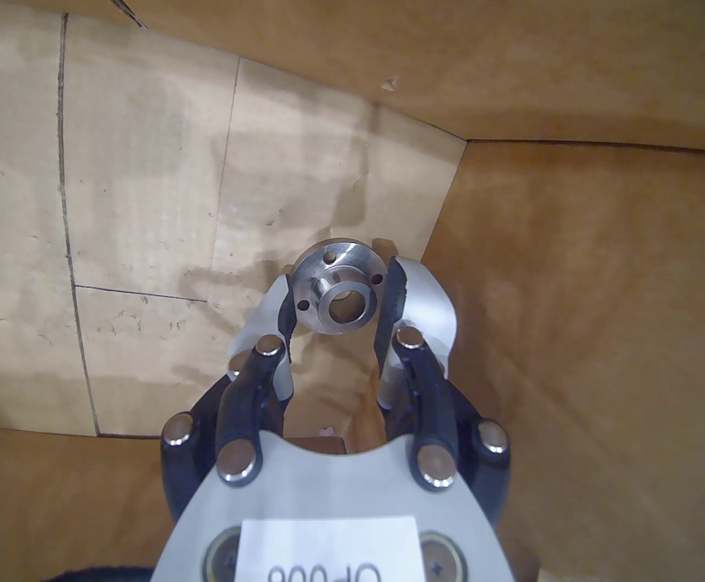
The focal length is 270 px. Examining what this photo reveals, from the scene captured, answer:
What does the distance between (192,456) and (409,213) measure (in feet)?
0.42

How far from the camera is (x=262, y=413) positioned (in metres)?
0.07

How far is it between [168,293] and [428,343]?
0.12 m

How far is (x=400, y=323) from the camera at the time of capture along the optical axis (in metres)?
0.10

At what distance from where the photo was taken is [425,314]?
0.323 ft

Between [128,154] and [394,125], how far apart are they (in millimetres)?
112

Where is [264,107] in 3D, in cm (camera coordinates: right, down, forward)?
(-3.2, -7.0, 10.5)

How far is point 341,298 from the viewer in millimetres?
135

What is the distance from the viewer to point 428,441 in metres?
0.06

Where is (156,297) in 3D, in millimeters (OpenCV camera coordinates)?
(-92, 8, 129)

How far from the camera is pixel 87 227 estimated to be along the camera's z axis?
0.358 feet

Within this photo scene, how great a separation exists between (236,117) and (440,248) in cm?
11.0

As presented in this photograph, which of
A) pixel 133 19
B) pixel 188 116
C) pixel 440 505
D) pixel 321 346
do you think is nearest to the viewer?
pixel 440 505

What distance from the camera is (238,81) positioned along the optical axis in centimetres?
9.9

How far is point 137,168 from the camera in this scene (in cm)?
10.4

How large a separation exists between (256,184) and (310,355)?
0.337 feet

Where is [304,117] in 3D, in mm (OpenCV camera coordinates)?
(-16, -68, 109)

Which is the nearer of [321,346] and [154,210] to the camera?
[154,210]

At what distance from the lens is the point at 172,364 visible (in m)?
0.15

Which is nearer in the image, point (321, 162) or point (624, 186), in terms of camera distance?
point (624, 186)

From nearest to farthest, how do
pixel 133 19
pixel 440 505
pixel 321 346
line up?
pixel 440 505 < pixel 133 19 < pixel 321 346

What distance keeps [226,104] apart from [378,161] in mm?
68
